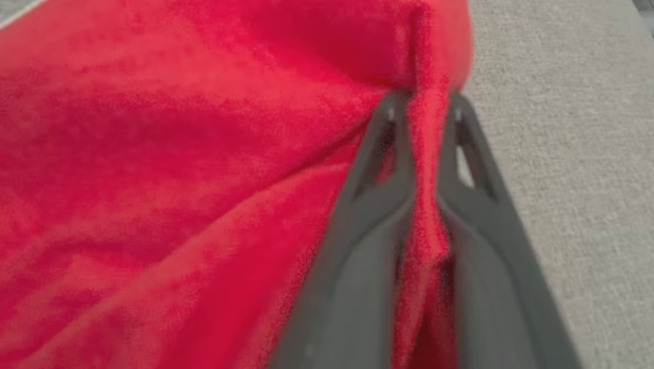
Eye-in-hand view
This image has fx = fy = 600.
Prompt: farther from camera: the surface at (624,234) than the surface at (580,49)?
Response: No.

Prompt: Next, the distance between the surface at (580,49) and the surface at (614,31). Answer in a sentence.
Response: distance from the surface at (580,49) to the surface at (614,31) is roughly 3.6 centimetres

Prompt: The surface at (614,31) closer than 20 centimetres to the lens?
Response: No.

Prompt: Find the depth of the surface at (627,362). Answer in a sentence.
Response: From where the picture was taken, the surface at (627,362) is about 21.0 centimetres away.

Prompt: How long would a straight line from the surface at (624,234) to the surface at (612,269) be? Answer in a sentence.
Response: The direct distance between the surface at (624,234) and the surface at (612,269) works out to 1.9 centimetres.

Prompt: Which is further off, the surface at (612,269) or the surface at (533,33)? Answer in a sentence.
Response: In terms of distance to the camera, between the surface at (612,269) and the surface at (533,33) the larger belongs to the surface at (533,33).

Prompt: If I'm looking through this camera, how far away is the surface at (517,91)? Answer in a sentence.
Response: Seen from the camera, the surface at (517,91) lies at a depth of 25.0 centimetres.

